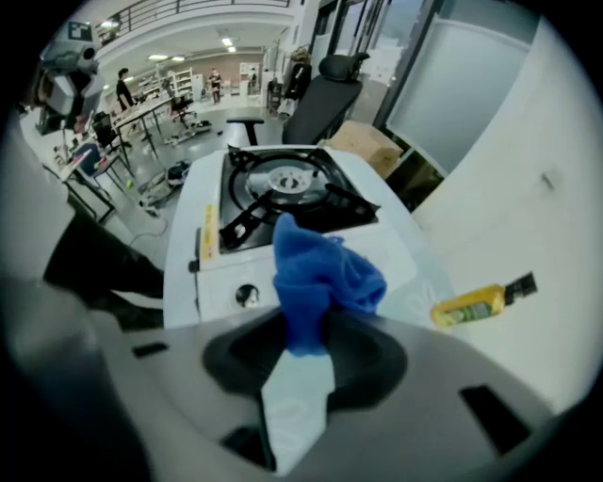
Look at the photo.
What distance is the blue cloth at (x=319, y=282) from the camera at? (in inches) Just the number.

3.9

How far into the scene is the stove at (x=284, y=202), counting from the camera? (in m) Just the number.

0.176

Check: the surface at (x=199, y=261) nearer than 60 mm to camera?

Nope.

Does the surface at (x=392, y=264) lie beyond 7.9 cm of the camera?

Yep.

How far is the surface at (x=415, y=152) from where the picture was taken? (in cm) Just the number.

111.2

